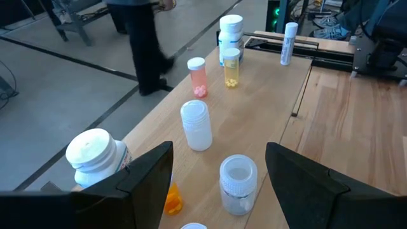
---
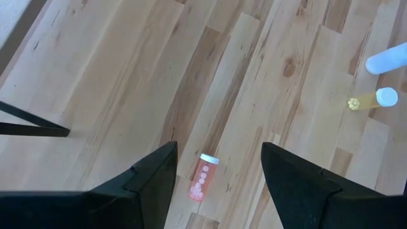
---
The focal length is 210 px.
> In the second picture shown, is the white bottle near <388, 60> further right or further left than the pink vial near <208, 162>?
right
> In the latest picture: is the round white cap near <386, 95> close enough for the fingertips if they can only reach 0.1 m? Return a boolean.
False
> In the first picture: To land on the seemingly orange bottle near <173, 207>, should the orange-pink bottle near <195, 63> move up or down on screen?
down
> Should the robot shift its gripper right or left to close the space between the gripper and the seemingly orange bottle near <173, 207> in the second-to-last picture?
left
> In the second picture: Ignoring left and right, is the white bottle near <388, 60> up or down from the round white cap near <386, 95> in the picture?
up
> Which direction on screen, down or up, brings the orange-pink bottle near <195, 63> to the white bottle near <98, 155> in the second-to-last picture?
down
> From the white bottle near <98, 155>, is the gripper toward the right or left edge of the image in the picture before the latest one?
right
